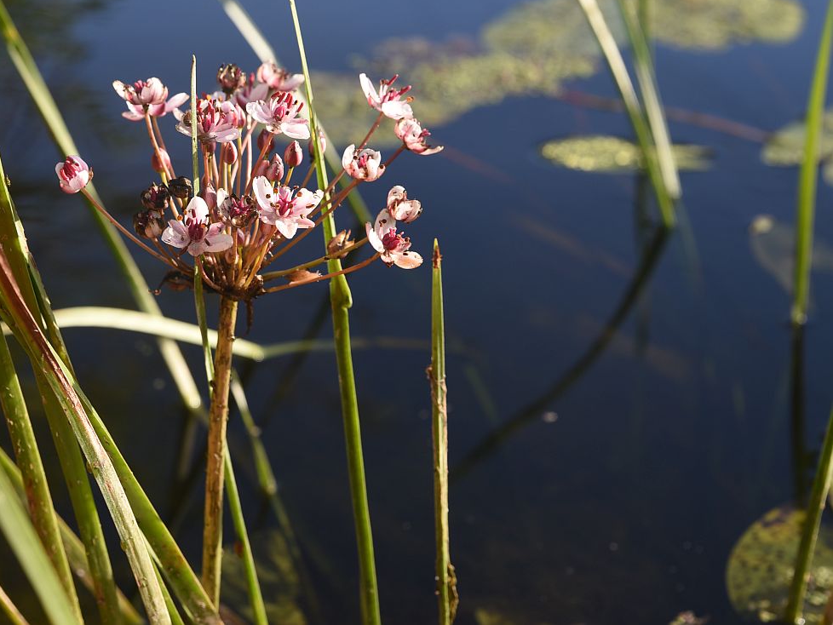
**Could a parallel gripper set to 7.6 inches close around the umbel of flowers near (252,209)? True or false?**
true

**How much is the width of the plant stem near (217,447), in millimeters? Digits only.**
5

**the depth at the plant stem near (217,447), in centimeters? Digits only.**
37

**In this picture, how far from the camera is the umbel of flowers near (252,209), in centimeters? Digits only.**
35

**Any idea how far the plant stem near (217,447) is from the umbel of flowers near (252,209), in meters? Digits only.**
0.07

